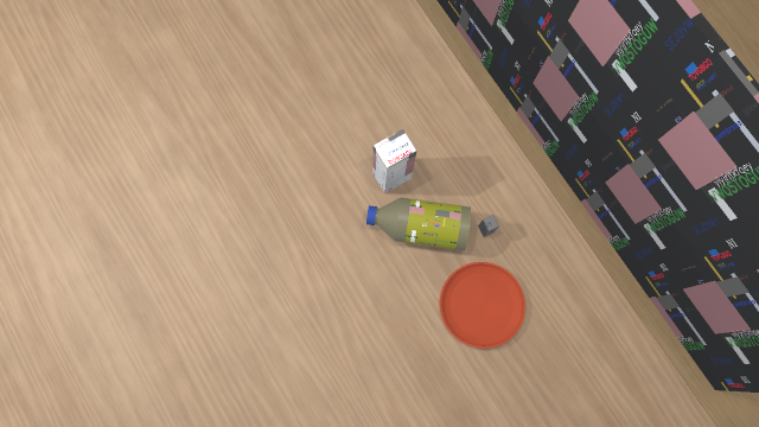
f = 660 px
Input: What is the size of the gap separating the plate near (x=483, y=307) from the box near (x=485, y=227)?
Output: 4.2 cm
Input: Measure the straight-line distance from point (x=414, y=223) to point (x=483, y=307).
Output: 17.7 cm
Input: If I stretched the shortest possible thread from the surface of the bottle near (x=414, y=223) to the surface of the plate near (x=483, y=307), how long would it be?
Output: 2.3 cm
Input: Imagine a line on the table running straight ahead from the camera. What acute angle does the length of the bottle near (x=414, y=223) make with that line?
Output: 85 degrees
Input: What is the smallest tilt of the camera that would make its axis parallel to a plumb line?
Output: 13 degrees
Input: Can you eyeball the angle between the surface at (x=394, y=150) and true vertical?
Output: 90 degrees
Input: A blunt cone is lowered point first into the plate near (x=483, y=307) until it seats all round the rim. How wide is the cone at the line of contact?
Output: 12.7 cm
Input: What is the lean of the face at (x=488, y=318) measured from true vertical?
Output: 90 degrees
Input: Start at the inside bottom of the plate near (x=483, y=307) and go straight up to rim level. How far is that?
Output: 0.9 cm
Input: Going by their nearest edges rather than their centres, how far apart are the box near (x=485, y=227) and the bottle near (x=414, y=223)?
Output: 2.1 cm
